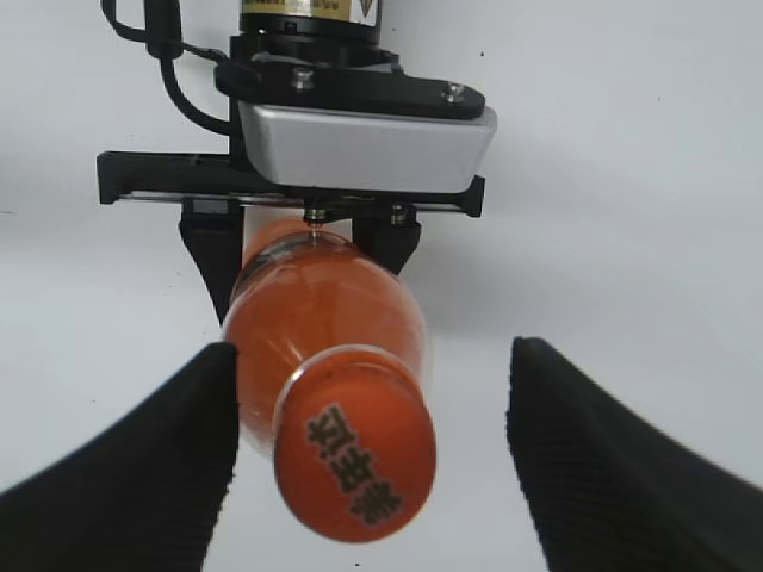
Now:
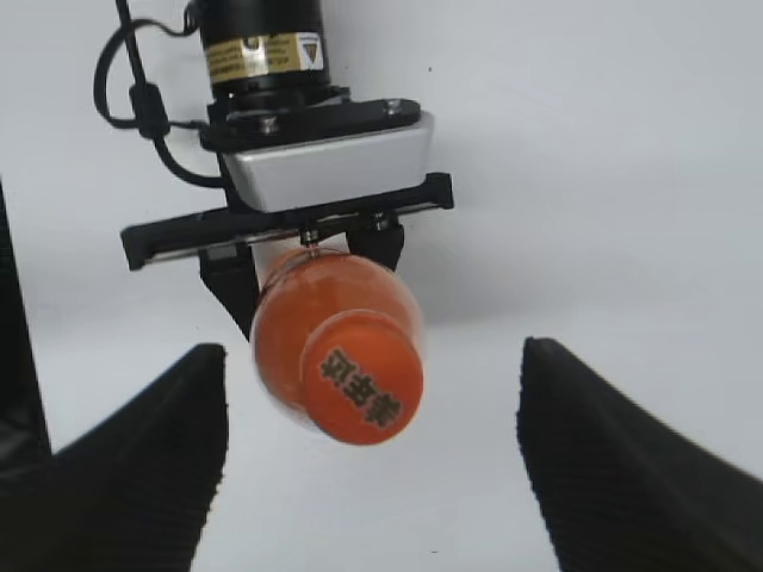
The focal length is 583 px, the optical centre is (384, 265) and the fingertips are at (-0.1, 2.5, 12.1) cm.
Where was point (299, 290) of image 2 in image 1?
[295, 286]
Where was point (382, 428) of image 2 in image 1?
[370, 526]
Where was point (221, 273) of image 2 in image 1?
[204, 231]
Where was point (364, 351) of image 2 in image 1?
[368, 418]
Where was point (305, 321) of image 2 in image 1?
[294, 330]
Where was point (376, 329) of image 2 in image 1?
[387, 387]
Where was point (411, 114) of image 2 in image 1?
[474, 108]
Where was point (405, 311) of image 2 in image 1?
[415, 340]
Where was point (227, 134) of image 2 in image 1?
[249, 78]
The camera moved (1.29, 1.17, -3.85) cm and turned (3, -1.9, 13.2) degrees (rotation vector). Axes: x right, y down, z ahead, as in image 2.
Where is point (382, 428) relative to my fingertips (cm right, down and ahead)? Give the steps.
In image 1: (370, 526)
Lens distortion: small
Corrected for the turn = (370, 526) rotated by (-3, 1.9, -13.2) degrees = (454, 558)
Parallax in y = 558 - 428 = 130 px
Pixels from centre = 558 - 265 = 293 px
Depth = (focal length * move down - pixels from centre * move ahead) / parallax = (583 * 1.17 - 293 * (-3.85)) / 130 = (682.11 - (-1128.05)) / 130 = 1810.16 / 130 = 13.9 cm
Right of the camera = (x - centre x) * depth / focal length = (382 - 384) * 13.9 / 583 = 0.0 cm
Down from the camera = (y - centre y) * depth / focal length = (428 - 265) * 13.9 / 583 = 3.9 cm
From the fingertips = (right, down, depth) - fingertips = (0.0, 3.9, 13.9) - (-0.1, 2.5, 12.1) = (0.1, 1.4, 1.8) cm
Between the fingers? no
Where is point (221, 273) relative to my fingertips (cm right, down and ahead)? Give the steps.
In image 1: (204, 231)
Lens distortion: small
Corrected for the turn = (204, 231) rotated by (-3, 1.9, -13.2) degrees = (225, 301)
Parallax in y = 301 - 273 = 28 px
Pixels from centre = 301 - 265 = 36 px
Depth = (focal length * move down - pixels from centre * move ahead) / parallax = (583 * 1.17 - 36 * (-3.85)) / 28 = (682.11 - (-138.6)) / 28 = 820.71 / 28 = 29.3 cm
Right of the camera = (x - centre x) * depth / focal length = (221 - 384) * 29.3 / 583 = -8.2 cm
Down from the camera = (y - centre y) * depth / focal length = (273 - 265) * 29.3 / 583 = 0.4 cm
From the fingertips = (right, down, depth) - fingertips = (-8.2, 0.4, 29.3) - (-0.1, 2.5, 12.1) = (-8.1, -2.1, 17.2) cm
Between the fingers? no
